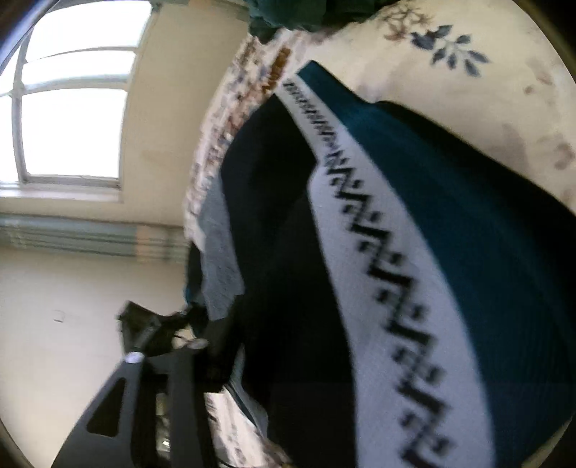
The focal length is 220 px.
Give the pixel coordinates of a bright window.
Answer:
(72, 107)

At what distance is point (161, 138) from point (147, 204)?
1.742 ft

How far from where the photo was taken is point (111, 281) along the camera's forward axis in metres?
1.441

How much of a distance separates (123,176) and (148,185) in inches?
7.87

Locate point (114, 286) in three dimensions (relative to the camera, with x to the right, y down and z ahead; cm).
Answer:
(-143.4, 34.0, 143.9)

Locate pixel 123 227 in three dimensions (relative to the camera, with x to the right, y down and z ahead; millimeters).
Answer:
(-1246, -139, 1379)

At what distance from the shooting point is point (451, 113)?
105 millimetres

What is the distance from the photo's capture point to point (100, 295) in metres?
1.323

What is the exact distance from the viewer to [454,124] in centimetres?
10.4

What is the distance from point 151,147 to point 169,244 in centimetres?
78.6

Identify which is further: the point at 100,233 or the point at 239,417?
the point at 100,233

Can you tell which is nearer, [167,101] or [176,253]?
[167,101]

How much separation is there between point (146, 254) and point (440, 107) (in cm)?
190.9

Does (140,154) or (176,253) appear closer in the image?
(140,154)

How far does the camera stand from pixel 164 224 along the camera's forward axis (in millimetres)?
1557

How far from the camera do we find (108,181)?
119.9 cm

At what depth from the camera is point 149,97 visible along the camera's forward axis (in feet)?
2.624

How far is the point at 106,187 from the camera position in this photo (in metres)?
1.220
